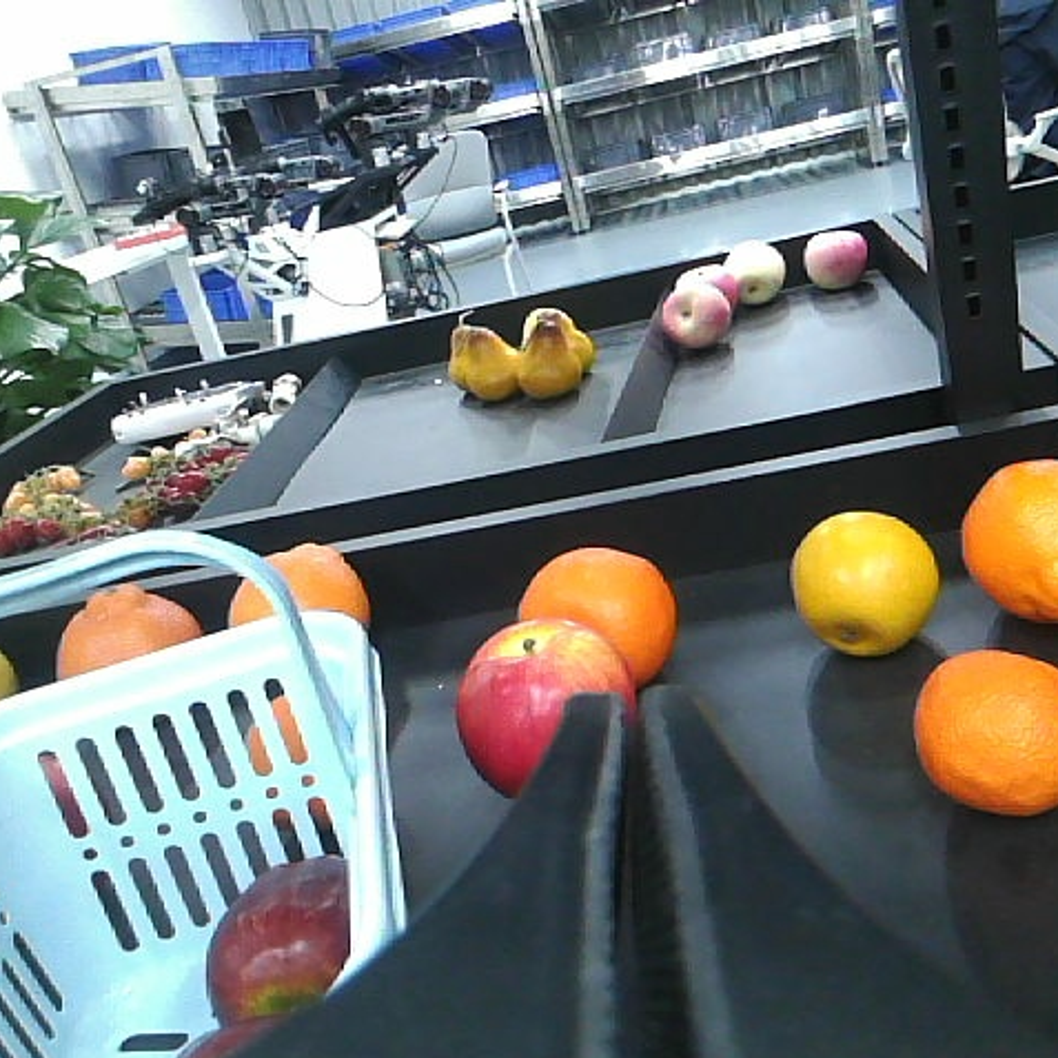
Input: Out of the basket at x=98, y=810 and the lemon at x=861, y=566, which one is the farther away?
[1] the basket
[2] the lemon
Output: 2
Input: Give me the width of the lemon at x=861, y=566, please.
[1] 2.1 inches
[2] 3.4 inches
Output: 2
